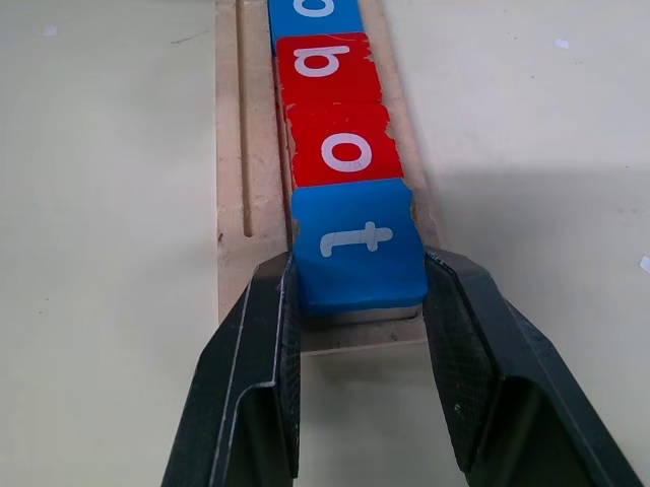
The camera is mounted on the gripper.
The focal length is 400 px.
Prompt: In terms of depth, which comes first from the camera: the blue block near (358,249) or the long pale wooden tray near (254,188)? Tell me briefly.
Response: Pretty sure it's the blue block.

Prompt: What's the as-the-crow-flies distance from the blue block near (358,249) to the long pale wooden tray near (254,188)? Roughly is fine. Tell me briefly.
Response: It's about 0.04 metres.

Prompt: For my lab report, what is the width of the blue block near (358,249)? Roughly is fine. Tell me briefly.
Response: That'd be about 0.03 metres.

